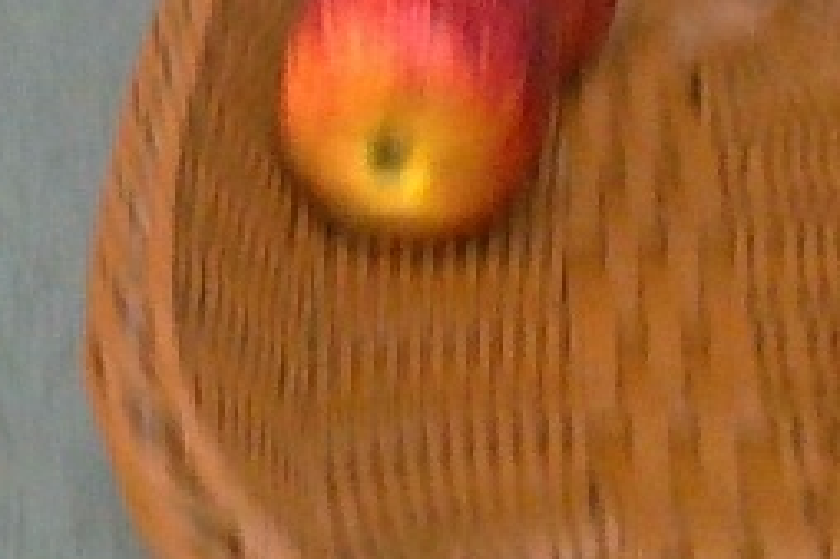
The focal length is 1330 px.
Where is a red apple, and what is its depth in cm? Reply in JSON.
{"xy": [415, 64], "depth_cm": 28.3}
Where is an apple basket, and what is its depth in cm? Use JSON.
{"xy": [606, 511], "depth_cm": 26.6}
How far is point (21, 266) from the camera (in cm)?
33.2
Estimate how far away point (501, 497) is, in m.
0.27
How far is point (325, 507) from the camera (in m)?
0.26
